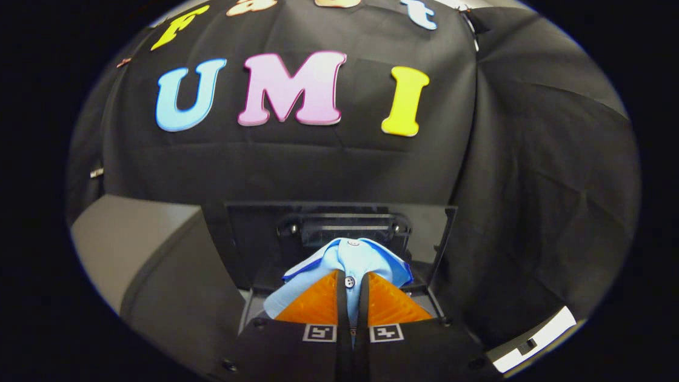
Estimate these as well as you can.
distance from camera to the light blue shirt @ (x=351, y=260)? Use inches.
5.7 inches, roughly.
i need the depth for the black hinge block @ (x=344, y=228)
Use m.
0.273 meters from the camera.
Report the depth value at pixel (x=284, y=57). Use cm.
About 51.8 centimeters from the camera.
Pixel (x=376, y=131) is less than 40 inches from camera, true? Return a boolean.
true
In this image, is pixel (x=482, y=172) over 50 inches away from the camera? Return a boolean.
false
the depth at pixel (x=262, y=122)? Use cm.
Looks like 61.6 centimeters.
